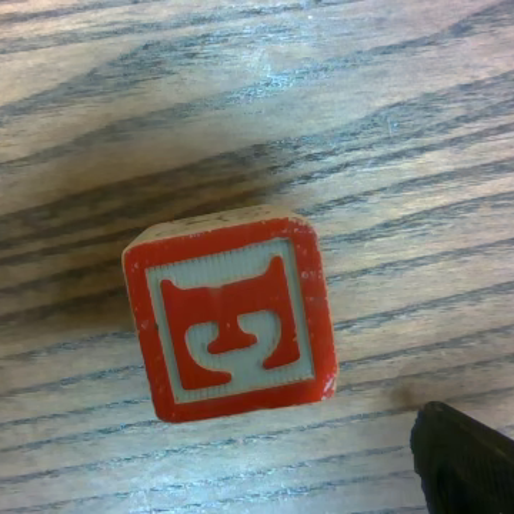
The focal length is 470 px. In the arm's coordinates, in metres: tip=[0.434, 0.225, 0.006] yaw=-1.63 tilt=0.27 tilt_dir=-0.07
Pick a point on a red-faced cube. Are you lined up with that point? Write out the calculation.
Red-faced cube: pixel (229, 317)
Going straight down, the gripper lands at: (192, 399)
Error right in the image ≈ 0.006 m
Error up in the image ≈ 0.028 m
Image right, in the arm's axes = (cos(yaw), sin(yaw)) = (cos(-1.63), sin(-1.63)) = (-0.059, -0.998)
Image up, in the arm's axes = (-sin(yaw), cos(yaw)) = (0.998, -0.059)
Move = error right · image right + error up · image up = 0.006 · (-0.059, -0.998) + 0.028 · (0.998, -0.059) = (0.028, -0.008) m
New position = tip + move = (0.434, 0.225) + (0.028, -0.008) = (0.462, 0.217) m
Length of the move = √(0.028² + (-0.008)²) = 0.029 m
Lined up (within 0.02 m)? 0.029 ≥ 0.02, so no
